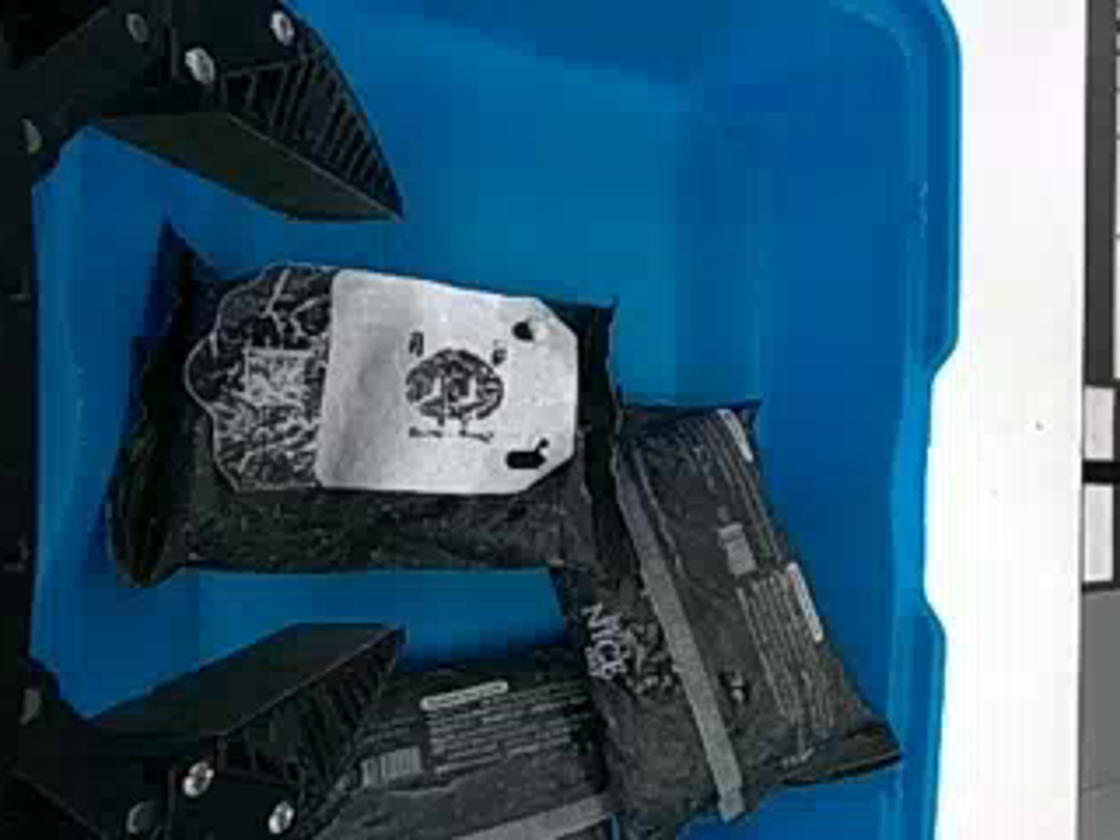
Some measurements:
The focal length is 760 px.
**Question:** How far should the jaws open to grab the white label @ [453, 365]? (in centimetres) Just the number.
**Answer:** 6.3

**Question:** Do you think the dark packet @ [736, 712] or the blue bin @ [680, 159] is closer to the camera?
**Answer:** dark packet

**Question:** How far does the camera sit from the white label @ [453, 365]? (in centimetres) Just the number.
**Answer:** 20.0

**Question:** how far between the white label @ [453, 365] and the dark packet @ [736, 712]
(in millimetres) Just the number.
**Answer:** 124

